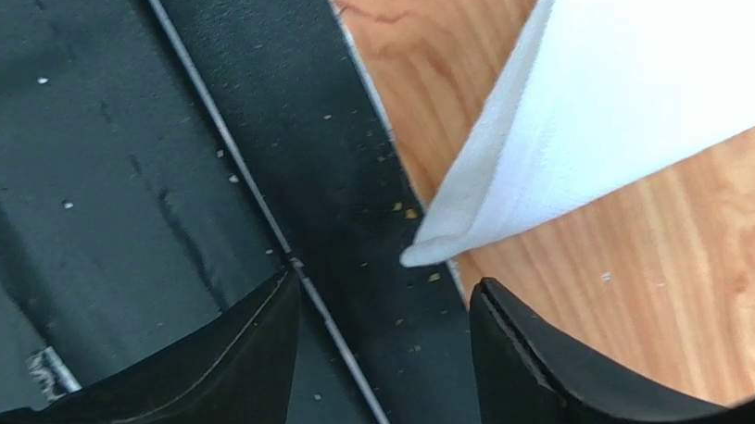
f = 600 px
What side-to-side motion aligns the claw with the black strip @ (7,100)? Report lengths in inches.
Looks like 3.3in to the left.

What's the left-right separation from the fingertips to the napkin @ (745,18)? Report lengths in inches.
3.5in to the right.

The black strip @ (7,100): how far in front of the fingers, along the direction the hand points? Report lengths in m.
Roughly 0.025m ahead of the tips.

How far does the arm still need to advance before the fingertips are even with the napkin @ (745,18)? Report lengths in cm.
The napkin @ (745,18): 5.1cm.

